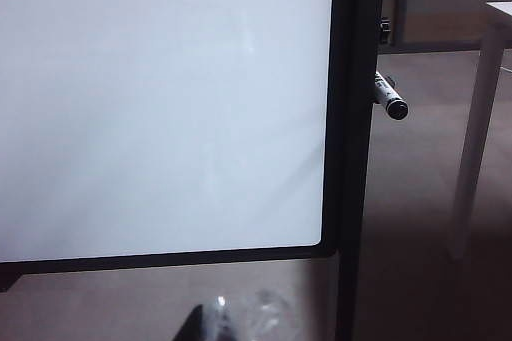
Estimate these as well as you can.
- sideways move to the whiteboard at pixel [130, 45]: 3.8 inches to the left
- the whiteboard offset from the fingertips along pointing direction: 11.4 inches
